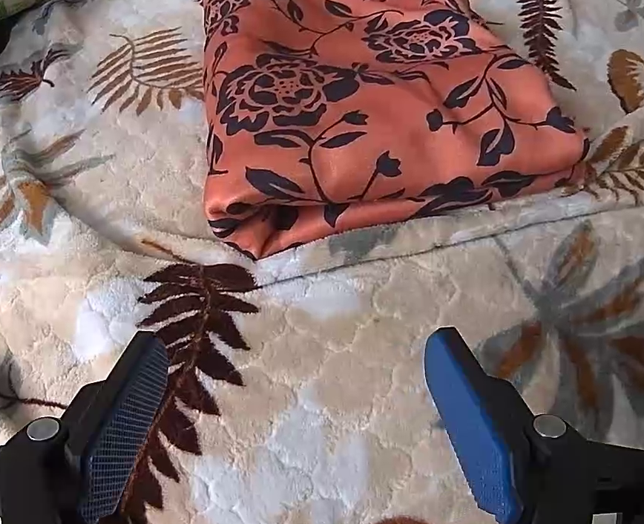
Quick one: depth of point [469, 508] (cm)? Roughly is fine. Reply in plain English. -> Point [469, 508] has a depth from the camera of 19 cm.
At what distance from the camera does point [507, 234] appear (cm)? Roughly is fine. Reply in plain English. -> Point [507, 234] is at a depth of 27 cm.
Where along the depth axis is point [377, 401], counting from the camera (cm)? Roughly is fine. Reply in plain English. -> The distance from the camera to point [377, 401] is 22 cm.
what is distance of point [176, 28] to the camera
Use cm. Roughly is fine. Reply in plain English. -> The distance between the lens and point [176, 28] is 43 cm.
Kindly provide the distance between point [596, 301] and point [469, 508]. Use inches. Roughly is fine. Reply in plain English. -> distance from point [596, 301] to point [469, 508] is roughly 5 in
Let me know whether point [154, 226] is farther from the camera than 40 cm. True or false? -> false
